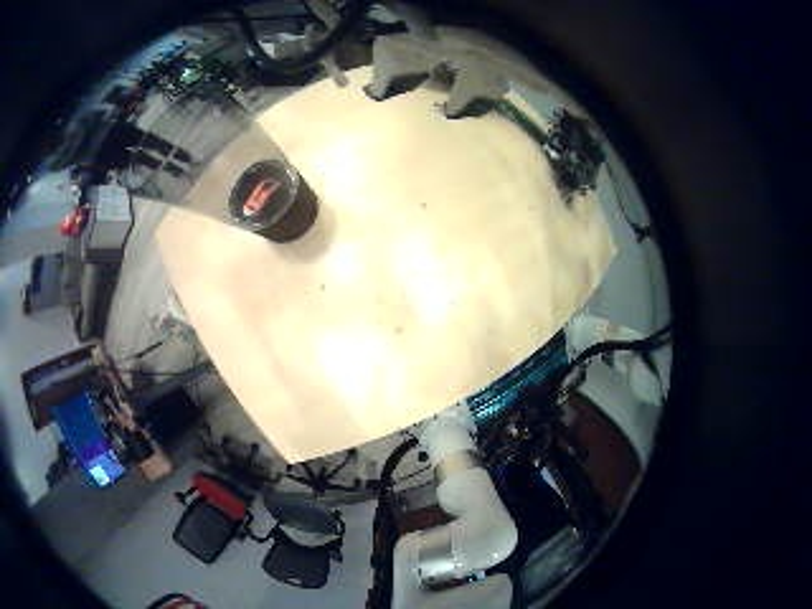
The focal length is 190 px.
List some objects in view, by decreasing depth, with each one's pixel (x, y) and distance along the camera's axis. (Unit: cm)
black cup: [270, 199]; 18.1 cm
red object: [262, 191]; 16.6 cm

